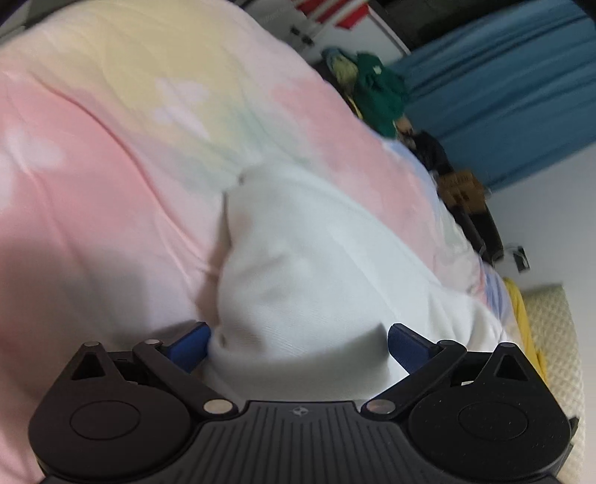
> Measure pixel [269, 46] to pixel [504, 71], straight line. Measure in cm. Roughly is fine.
They're about 177 cm apart.
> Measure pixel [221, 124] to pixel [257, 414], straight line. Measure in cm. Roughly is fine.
They're about 25 cm apart.
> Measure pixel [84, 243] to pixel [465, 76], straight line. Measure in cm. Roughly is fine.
They're about 195 cm apart.
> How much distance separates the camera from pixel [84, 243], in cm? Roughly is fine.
12 cm or so.
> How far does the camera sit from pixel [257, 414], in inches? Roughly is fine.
2 in from the camera.
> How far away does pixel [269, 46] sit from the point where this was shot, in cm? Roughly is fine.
Roughly 35 cm.
